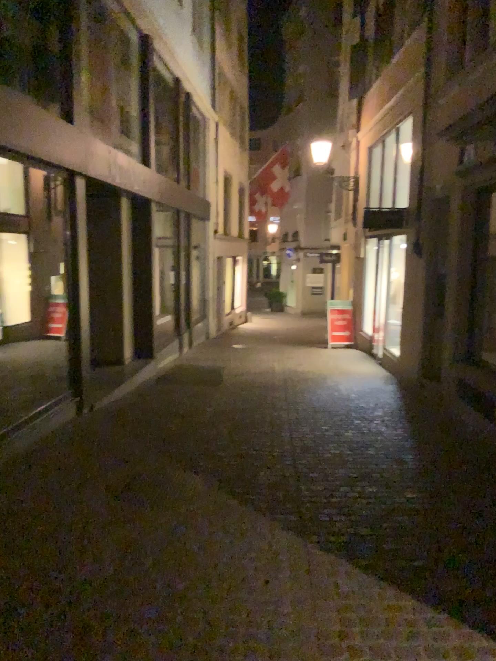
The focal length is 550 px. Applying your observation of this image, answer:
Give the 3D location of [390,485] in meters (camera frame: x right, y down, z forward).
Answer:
(1.09, 1.24, 4.22)

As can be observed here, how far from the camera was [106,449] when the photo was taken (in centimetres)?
487

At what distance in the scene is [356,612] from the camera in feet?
8.64

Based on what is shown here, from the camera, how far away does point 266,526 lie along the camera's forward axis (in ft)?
11.6

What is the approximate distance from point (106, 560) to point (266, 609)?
3.14 ft

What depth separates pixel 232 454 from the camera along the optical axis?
4957 mm

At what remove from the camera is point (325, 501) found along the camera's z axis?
13.0 ft

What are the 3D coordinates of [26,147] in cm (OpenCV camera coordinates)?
(-185, -148, 463)

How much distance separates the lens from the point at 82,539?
327 cm

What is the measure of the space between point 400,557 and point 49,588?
1.90 meters

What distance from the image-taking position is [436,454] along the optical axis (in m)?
4.86

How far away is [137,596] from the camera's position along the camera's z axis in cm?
271

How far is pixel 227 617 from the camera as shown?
8.44ft

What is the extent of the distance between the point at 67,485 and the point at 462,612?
9.05ft

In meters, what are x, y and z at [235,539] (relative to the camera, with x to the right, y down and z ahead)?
(-0.07, 1.31, 3.35)
